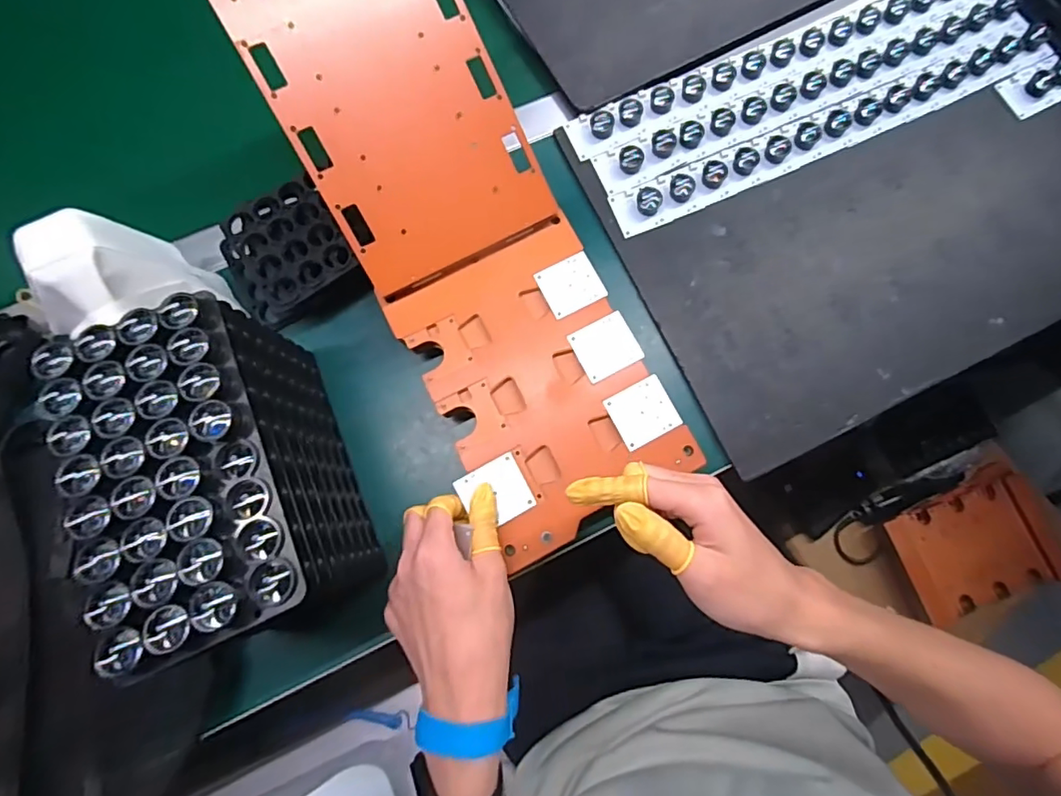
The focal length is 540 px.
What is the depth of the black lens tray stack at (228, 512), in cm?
36.2
